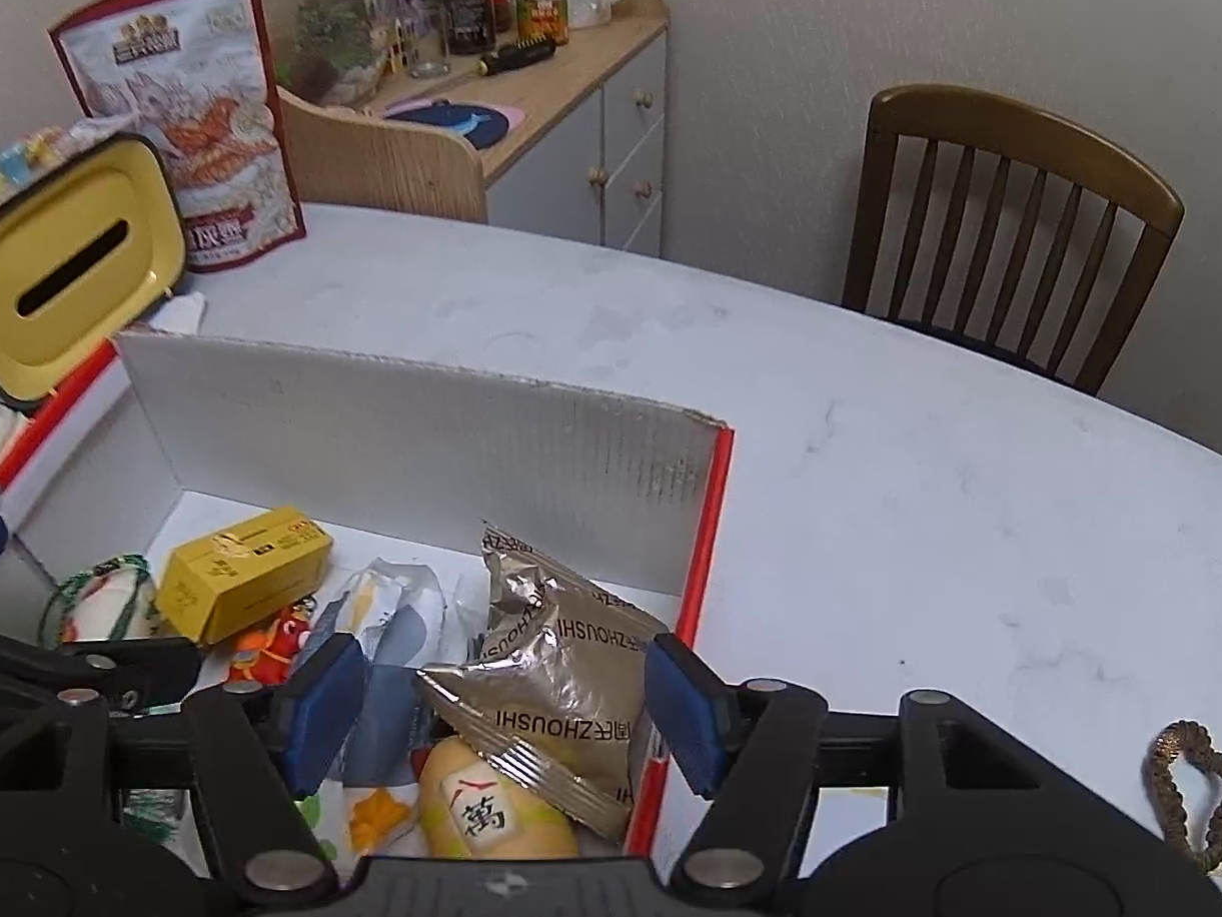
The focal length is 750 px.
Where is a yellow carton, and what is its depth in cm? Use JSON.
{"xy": [231, 578], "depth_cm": 27.9}
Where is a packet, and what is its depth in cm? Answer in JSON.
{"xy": [170, 53], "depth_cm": 42.1}
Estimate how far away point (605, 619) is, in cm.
25.7
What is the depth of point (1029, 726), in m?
0.258
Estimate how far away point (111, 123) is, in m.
0.407
